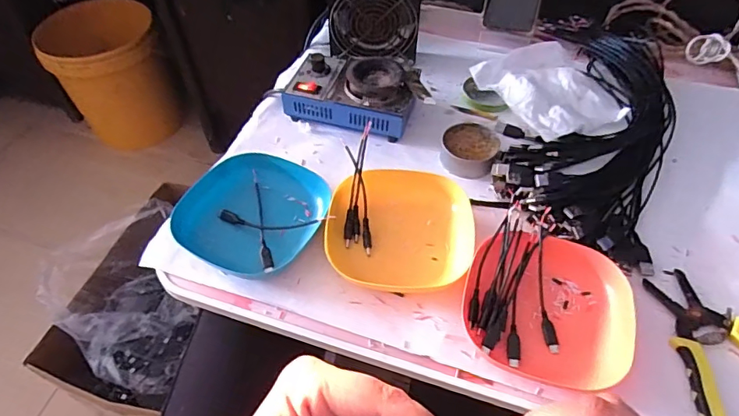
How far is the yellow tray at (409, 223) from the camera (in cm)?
48.4
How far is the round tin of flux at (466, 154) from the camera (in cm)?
55.8
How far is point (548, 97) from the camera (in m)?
0.598
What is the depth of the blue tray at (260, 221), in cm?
49.5
